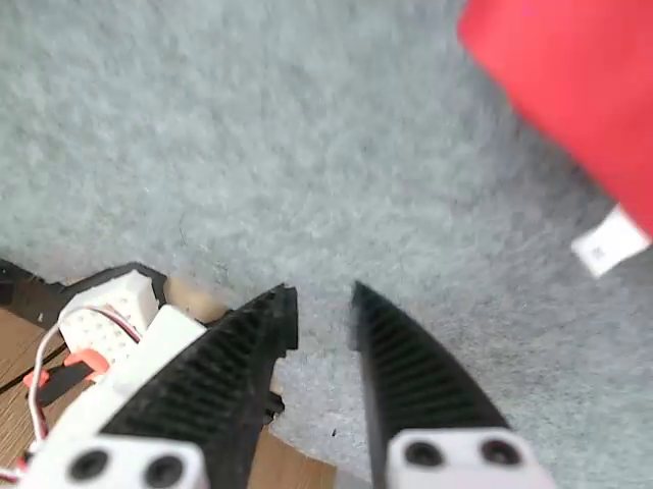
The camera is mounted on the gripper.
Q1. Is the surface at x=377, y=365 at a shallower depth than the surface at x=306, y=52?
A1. Yes.

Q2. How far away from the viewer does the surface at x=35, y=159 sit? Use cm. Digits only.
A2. 19.8

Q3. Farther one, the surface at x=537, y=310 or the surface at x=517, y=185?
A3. surface at x=537, y=310

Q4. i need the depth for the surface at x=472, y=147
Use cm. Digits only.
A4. 16.2

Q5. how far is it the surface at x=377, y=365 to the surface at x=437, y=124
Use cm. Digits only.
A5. 9.3

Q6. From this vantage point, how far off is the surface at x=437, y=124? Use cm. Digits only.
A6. 16.0

